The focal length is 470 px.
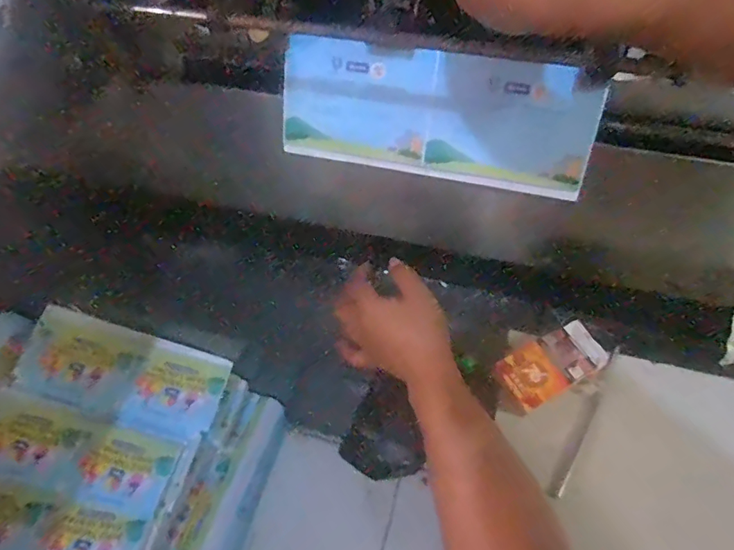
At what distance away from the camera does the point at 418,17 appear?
1.316 feet

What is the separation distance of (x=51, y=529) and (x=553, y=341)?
2.482ft

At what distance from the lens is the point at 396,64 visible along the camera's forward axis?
446mm

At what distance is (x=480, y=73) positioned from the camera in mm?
431

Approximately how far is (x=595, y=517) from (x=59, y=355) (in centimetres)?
81.6

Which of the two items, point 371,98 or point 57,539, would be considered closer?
point 371,98

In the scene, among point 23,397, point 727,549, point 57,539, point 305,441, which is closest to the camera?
point 727,549

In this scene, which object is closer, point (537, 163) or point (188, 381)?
point (537, 163)

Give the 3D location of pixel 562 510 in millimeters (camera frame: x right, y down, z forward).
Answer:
(170, 203, 400)

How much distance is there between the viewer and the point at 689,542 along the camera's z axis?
390mm

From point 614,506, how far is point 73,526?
732mm

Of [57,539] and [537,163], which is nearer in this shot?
[537,163]

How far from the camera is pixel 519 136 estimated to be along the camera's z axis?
17.49 inches

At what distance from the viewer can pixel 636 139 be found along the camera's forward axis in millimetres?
440

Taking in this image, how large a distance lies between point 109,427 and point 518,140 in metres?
0.73

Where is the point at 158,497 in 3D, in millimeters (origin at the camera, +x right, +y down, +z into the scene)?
(-312, 334, 718)

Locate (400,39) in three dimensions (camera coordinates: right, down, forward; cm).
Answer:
(3.1, -21.2, 42.2)

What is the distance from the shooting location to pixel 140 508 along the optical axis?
71.0 centimetres

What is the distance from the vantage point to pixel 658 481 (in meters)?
0.41

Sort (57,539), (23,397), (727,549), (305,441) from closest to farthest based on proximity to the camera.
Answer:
(727,549) < (57,539) < (23,397) < (305,441)

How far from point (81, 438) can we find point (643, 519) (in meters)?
0.77

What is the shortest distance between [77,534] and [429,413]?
61.8cm

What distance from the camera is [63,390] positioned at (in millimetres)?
780
